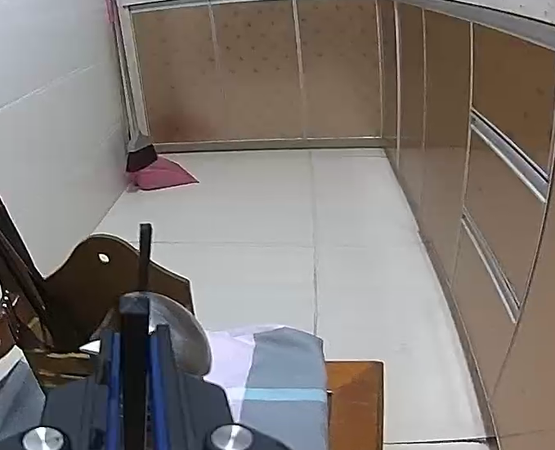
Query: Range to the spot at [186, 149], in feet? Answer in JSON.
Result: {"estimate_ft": 8.0}
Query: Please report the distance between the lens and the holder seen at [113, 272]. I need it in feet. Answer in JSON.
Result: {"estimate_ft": 1.4}
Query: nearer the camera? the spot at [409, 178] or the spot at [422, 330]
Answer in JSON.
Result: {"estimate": "spot at [422, 330]"}
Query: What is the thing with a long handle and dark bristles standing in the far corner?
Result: A broom
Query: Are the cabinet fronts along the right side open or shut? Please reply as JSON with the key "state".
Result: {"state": "shut"}
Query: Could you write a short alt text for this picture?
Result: A robot gripper faces a pale tiled floor lined with brown cabinets, with a broom in the far corner.
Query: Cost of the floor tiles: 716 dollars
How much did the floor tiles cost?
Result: The floor tiles cost 716 dollars.
